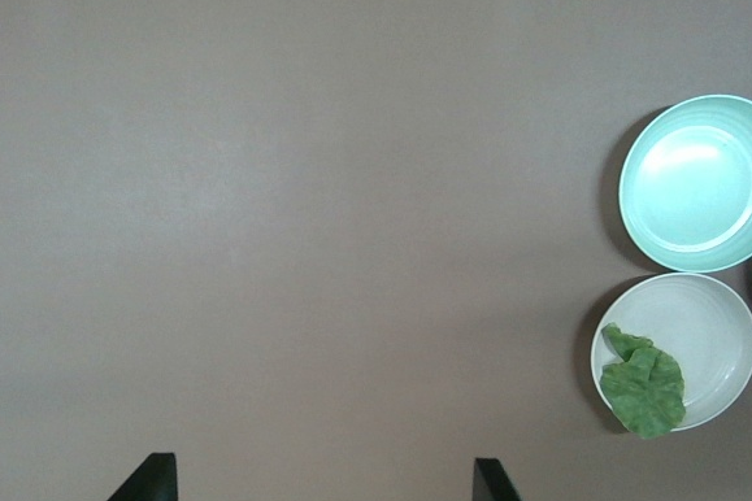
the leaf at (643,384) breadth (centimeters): 11
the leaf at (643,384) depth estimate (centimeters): 61
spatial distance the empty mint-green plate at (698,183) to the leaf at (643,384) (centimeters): 25
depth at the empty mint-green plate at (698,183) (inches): 23
